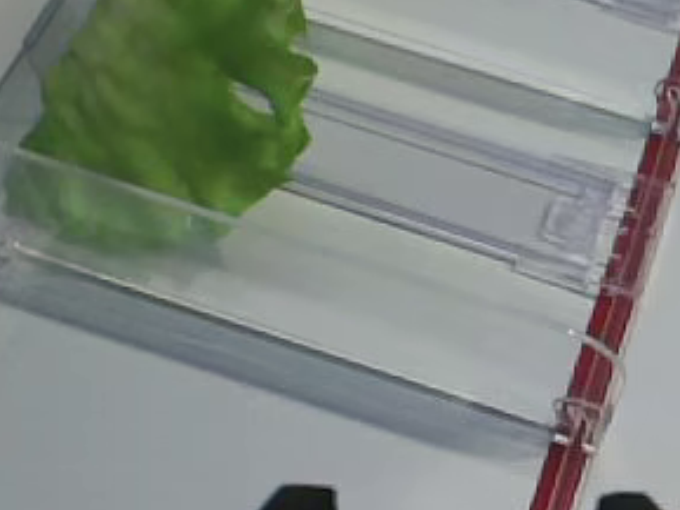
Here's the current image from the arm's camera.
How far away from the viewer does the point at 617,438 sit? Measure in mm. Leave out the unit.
291
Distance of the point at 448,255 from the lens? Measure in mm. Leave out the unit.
320
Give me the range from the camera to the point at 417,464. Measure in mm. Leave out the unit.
289
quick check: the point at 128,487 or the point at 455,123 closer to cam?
point at 128,487
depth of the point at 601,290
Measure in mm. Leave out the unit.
311
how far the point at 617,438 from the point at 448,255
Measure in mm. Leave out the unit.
70
